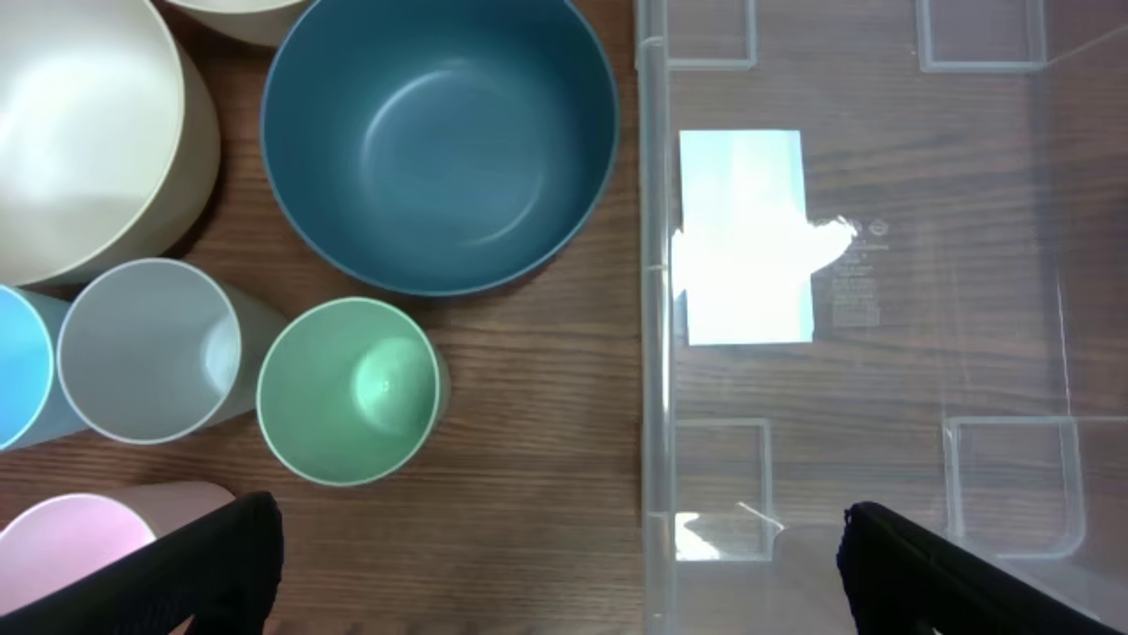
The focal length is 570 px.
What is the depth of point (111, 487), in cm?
31.2
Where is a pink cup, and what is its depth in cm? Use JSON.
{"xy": [80, 530], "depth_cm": 25.9}
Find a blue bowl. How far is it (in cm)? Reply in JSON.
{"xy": [441, 99], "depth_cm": 33.3}
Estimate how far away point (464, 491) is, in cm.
31.5
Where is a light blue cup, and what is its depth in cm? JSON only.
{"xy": [41, 420], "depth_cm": 23.6}
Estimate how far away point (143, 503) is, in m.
0.241
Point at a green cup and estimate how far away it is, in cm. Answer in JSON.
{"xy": [355, 381], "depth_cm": 31.3}
